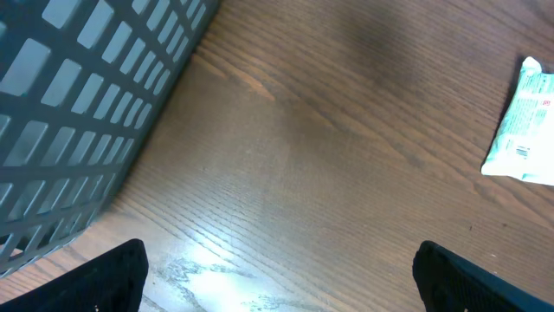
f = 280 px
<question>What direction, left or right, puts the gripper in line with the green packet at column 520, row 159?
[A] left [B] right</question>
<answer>B</answer>
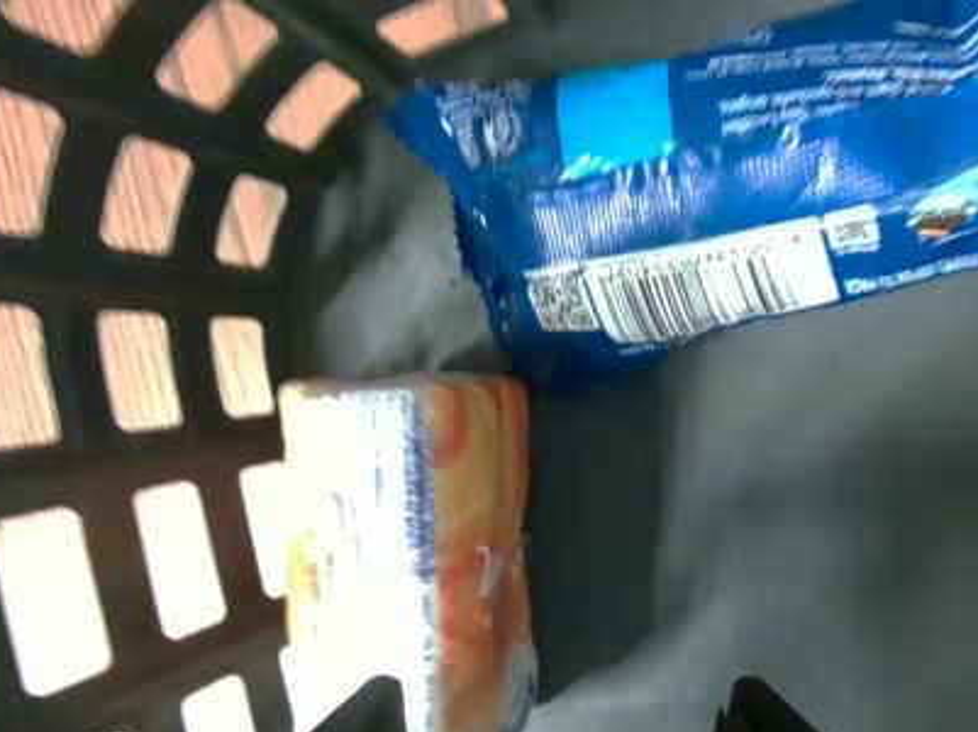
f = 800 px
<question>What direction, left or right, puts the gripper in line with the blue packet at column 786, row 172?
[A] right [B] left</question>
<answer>A</answer>
